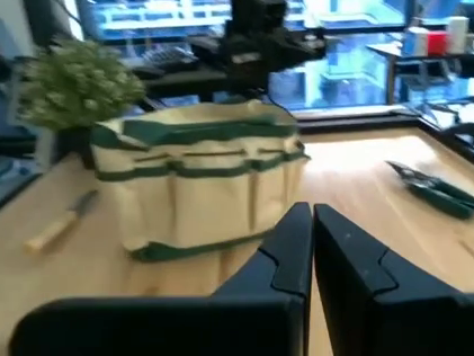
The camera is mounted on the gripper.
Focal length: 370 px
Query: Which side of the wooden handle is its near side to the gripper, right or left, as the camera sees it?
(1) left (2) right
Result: (2)
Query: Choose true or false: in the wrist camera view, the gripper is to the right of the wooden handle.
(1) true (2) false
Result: (1)
